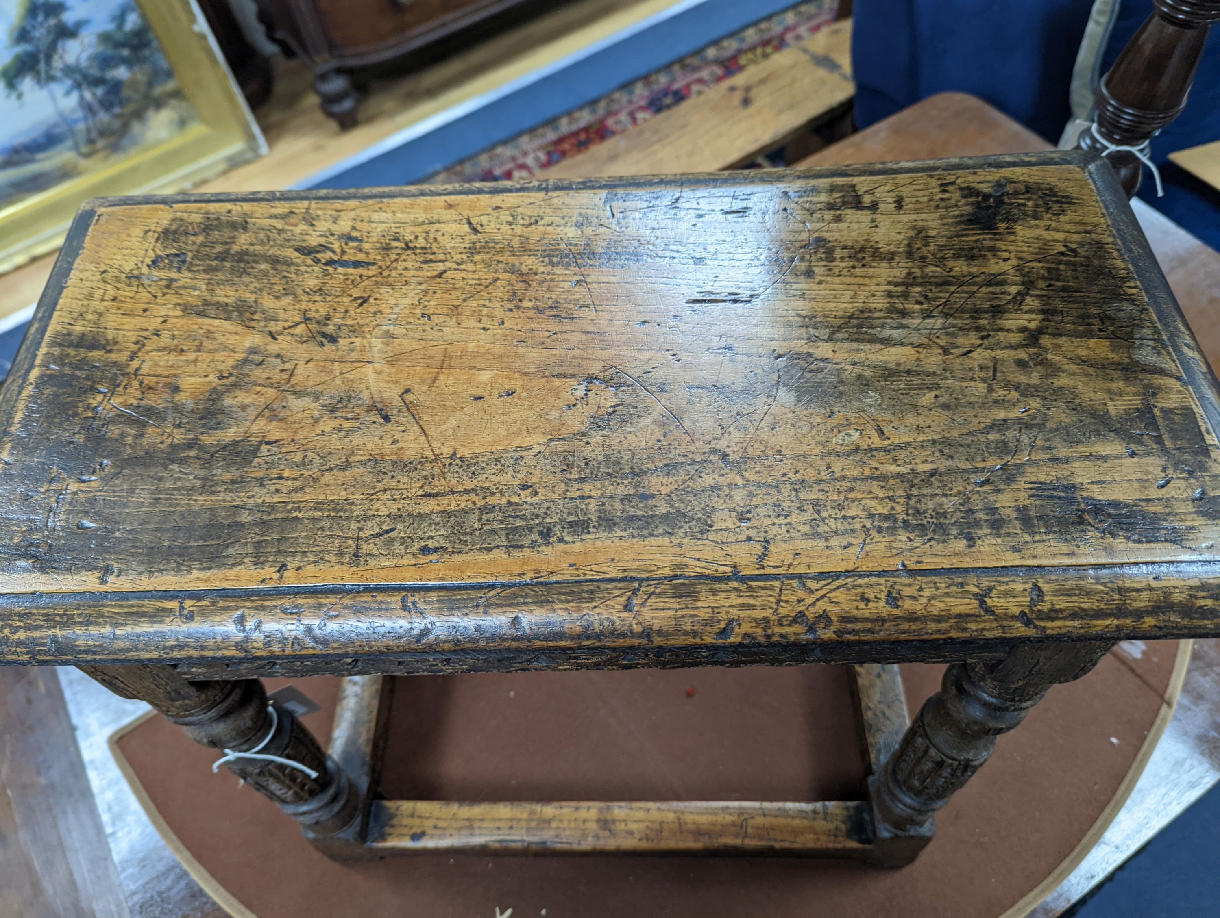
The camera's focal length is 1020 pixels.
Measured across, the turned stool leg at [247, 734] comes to 48 mm.
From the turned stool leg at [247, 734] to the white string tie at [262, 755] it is 22 mm.
